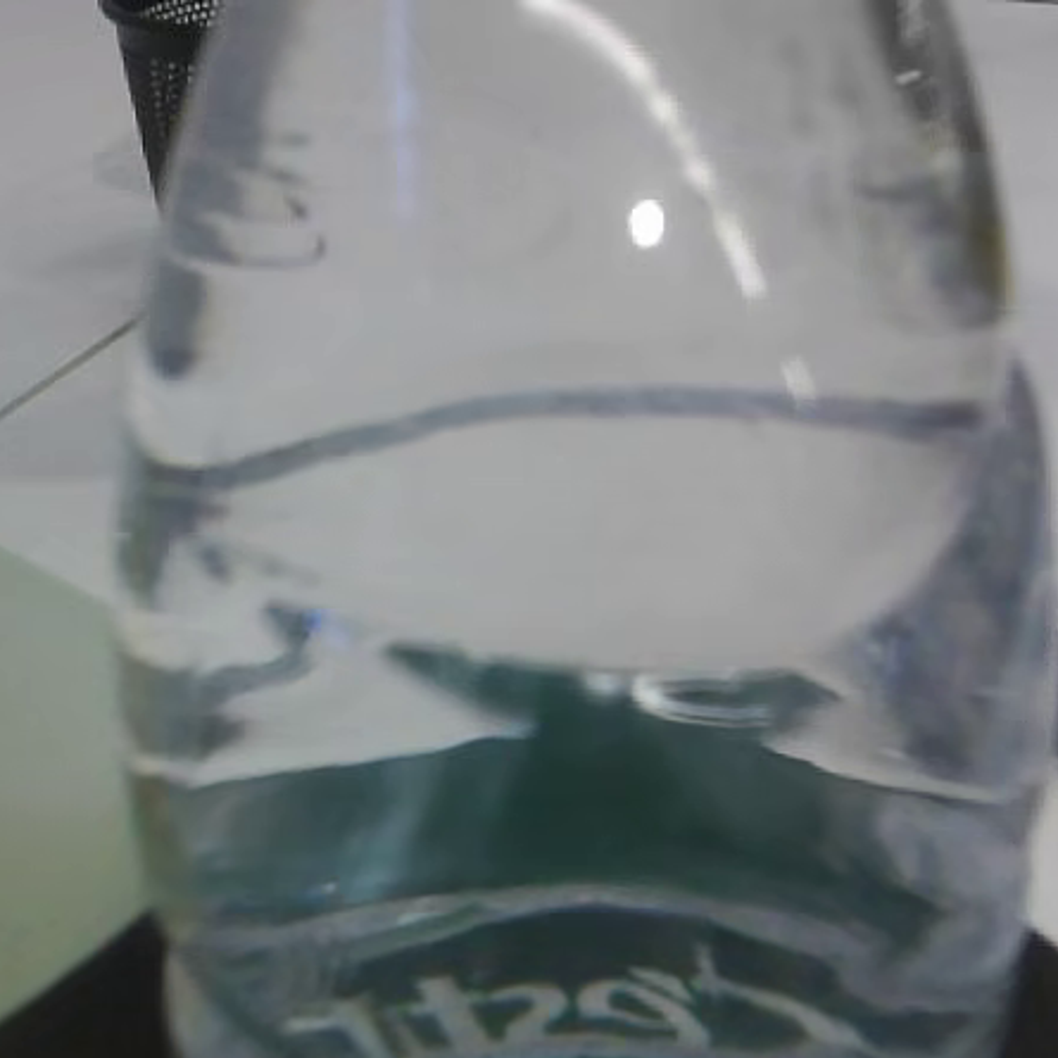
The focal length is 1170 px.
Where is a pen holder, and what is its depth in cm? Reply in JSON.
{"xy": [160, 34], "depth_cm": 23.6}
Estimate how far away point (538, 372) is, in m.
0.306
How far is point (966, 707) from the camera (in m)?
0.219
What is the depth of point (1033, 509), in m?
0.269
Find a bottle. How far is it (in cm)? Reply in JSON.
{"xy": [588, 652], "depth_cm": 22.5}
